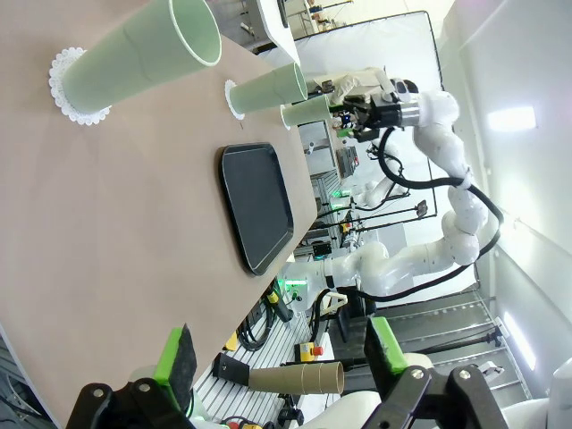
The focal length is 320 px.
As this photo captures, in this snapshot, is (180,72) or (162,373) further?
(180,72)

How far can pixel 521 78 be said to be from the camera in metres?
2.151

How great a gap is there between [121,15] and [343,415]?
67.4 centimetres

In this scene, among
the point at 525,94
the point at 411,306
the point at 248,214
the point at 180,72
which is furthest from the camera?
the point at 411,306

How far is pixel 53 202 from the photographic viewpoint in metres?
0.247

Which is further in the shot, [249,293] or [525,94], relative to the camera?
[525,94]

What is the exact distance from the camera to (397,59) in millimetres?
3331

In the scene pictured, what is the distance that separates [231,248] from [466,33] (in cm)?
392.4

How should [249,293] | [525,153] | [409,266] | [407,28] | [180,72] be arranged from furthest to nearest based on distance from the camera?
1. [407,28]
2. [525,153]
3. [409,266]
4. [249,293]
5. [180,72]

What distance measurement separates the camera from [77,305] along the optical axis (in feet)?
0.833

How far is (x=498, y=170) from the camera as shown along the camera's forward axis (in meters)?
3.196

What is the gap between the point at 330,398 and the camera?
1.288 m

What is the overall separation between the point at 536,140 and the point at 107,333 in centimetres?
321.2

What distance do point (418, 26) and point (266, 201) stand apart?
12.012ft

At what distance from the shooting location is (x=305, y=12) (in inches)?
130.95

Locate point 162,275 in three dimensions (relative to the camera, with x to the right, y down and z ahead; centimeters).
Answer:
(-15.5, 7.2, 38.3)

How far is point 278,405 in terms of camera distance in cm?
90.3

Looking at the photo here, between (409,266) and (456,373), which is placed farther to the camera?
(409,266)

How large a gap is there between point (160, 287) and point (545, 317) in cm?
351.6

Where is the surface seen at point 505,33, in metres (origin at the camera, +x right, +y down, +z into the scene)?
(2.032, -1.707, 2.119)

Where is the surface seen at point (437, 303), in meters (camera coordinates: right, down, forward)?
(2.355, 1.308, 4.496)

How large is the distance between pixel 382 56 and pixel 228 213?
353.0 centimetres

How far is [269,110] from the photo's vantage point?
3.041ft
